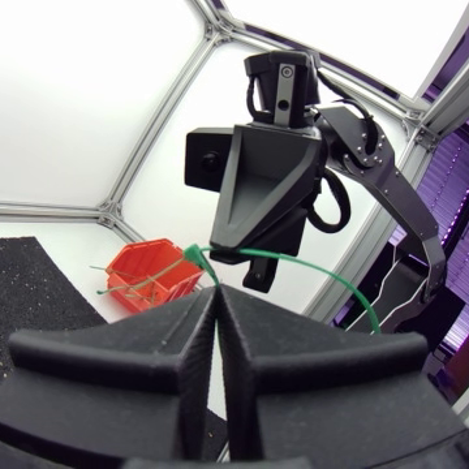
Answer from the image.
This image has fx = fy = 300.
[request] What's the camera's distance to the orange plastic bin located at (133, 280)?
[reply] From the look of it, the orange plastic bin located at (133, 280) is 723 mm from the camera.
